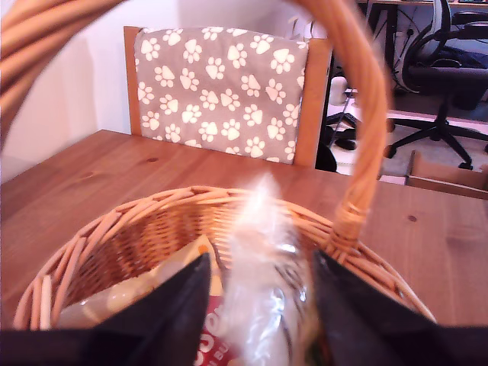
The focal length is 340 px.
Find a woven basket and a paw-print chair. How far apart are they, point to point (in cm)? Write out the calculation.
Woven basket: at (137, 237), depth: about 24.0 cm
Paw-print chair: at (221, 92), depth: about 52.1 cm
Offset in the image plane: about 18.1 cm
Depth offset = 52.1 - 24.0 = 28.1 cm
Total distance = sqrt(offset in the image plane^2 + depth offset^2) = sqrt(18.1^2 + 28.1^2) = 33.4 cm
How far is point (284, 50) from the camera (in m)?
0.47
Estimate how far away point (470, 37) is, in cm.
156.8
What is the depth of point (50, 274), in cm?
18.3
